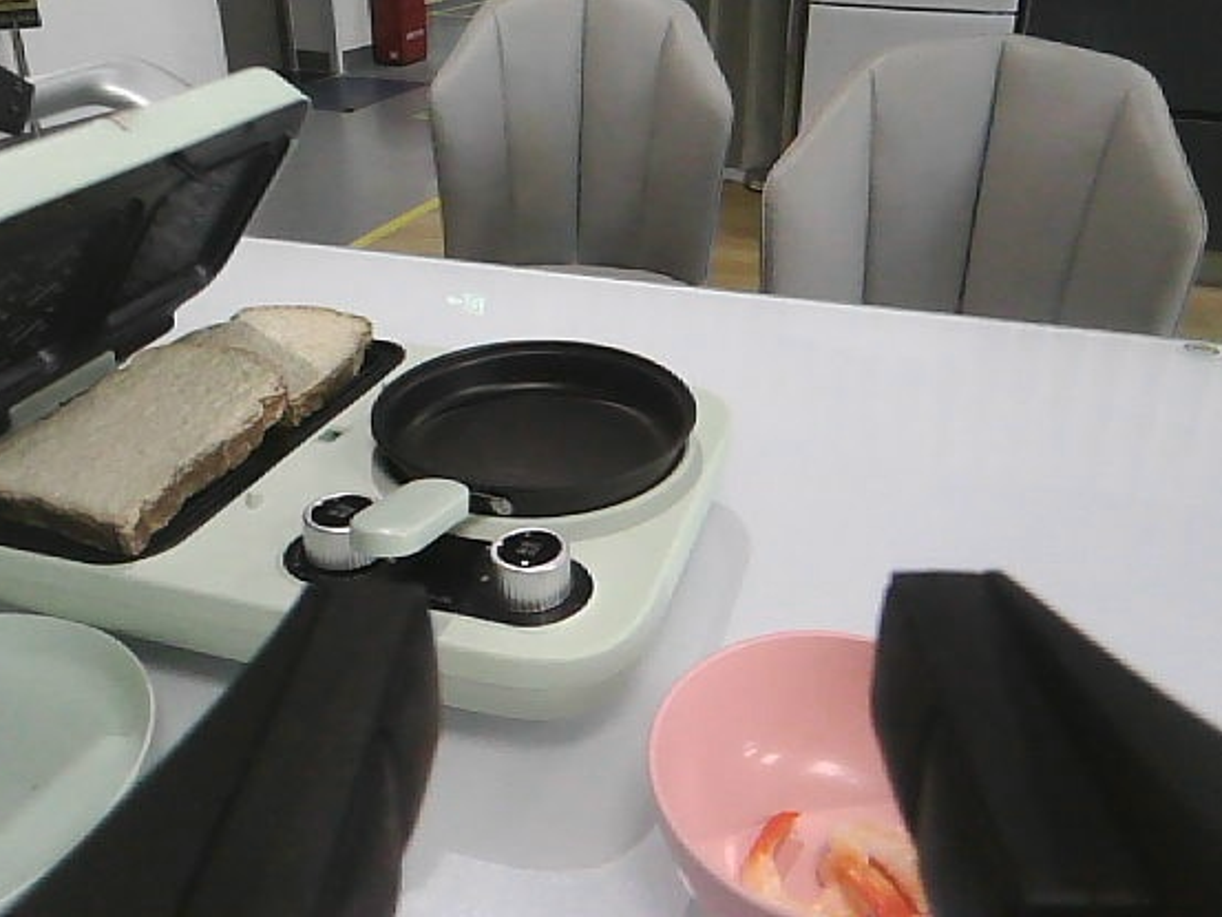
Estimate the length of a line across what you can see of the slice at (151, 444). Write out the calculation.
True size ≈ 13.1 cm
Edge pixels: (25, 523), (275, 369)
Apparent size = √((275 − 25)² + (523 − 369)²) = 294 px
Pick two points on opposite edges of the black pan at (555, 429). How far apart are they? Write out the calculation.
True size ≈ 15.7 cm
Edge pixels: (374, 428), (692, 428)
Apparent size = 692 − 374 = 318 px
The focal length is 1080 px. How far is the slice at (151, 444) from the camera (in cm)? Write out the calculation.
Distance from the camera = focal length × true size ÷ apparent size = 1080 × 13.1 ÷ 294 = 48.1 cm
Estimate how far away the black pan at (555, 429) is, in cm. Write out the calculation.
Distance from the camera = focal length × true size ÷ apparent size = 1080 × 15.7 ÷ 318 = 53.3 cm
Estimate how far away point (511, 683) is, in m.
0.412
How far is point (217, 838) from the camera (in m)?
0.066
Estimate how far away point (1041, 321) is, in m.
1.270
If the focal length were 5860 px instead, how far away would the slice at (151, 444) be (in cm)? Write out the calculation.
Distance from the camera = focal length × true size ÷ apparent size = 5860 × 13.1 ÷ 294 = 261.1 cm
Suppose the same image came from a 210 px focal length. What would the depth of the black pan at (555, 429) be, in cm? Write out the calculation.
Distance from the camera = focal length × true size ÷ apparent size = 210 × 15.7 ÷ 318 = 10.4 cm
